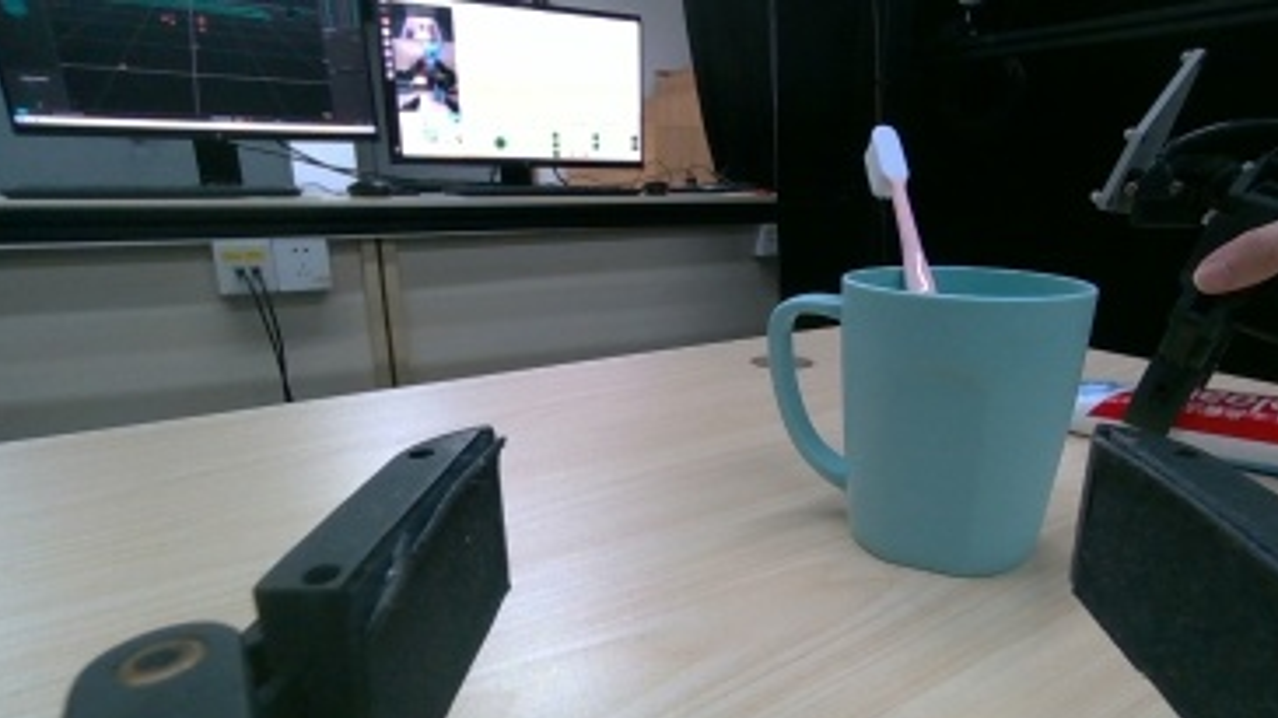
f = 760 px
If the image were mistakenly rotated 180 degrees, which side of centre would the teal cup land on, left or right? left
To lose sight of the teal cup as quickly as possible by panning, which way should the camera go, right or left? left
